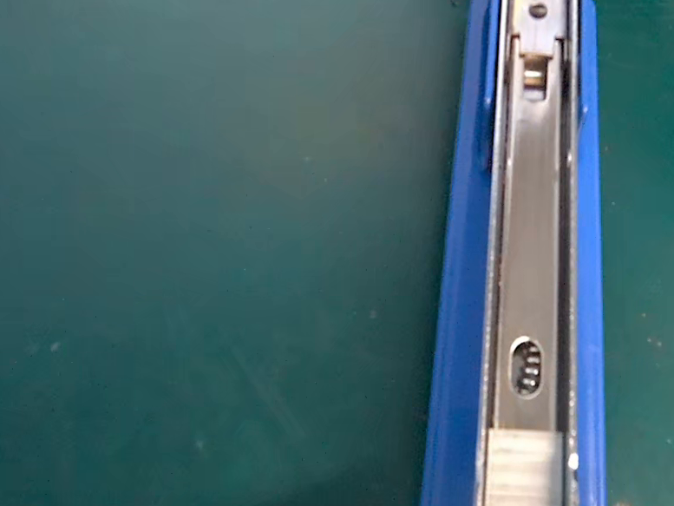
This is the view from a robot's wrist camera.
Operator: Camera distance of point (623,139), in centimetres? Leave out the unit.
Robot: 15.2
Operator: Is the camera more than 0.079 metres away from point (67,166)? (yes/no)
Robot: Yes
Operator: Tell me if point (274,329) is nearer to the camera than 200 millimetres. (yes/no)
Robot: Yes
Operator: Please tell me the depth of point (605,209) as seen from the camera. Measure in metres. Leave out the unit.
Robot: 0.144
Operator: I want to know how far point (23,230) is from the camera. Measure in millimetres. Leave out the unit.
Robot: 144
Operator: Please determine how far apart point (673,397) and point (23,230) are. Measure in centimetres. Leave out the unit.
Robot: 14.6
